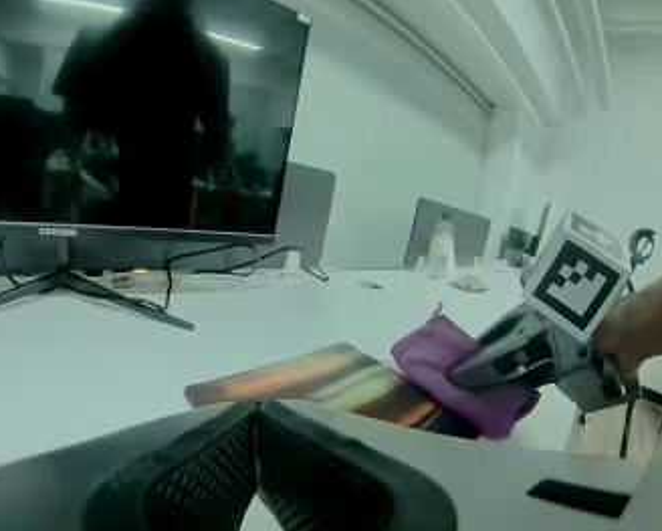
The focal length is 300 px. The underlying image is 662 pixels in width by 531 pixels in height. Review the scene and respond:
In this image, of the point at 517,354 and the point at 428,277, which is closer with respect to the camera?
the point at 517,354

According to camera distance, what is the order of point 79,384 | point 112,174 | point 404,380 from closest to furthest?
point 79,384 < point 112,174 < point 404,380

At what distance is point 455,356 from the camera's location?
326 mm

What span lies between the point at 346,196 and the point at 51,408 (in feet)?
3.638

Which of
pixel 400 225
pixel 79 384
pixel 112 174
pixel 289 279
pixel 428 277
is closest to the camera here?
pixel 79 384

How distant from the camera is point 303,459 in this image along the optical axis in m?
0.081

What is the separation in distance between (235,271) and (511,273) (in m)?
1.505

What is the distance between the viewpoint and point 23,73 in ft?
0.579

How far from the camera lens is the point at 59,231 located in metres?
0.256

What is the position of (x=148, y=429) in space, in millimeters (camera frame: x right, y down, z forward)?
(-52, 51, 74)

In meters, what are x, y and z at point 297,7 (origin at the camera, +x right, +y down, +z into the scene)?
(-0.061, -0.835, 0.806)

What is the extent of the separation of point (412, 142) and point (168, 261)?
1.247m

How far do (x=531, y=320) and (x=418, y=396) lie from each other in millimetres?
140

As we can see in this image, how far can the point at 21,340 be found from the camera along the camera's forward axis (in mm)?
207

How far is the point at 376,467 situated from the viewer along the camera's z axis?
0.225 feet

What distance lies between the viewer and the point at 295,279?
2.207 feet

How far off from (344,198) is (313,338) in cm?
83.1

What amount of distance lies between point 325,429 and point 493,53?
73.23 inches

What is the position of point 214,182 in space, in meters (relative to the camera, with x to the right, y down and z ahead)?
(-0.151, -0.112, 0.375)

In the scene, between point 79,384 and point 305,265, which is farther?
point 305,265

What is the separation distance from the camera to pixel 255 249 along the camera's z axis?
61.9cm

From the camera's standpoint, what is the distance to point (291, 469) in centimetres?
8.6
